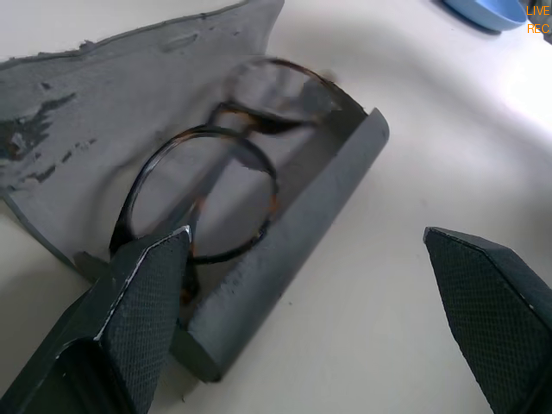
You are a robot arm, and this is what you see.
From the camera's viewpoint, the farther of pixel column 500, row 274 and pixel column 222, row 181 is pixel column 222, row 181.
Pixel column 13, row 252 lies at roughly 0.10 meters from the camera.
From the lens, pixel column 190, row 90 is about 0.15 meters away.
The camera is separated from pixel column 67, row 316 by 0.06 meters.
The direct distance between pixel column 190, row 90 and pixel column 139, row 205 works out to 0.06 meters.
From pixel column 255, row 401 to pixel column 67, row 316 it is 0.07 meters.
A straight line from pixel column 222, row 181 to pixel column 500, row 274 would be 0.10 meters long.
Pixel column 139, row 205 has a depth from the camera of 0.12 meters.
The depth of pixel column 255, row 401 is 0.11 meters.
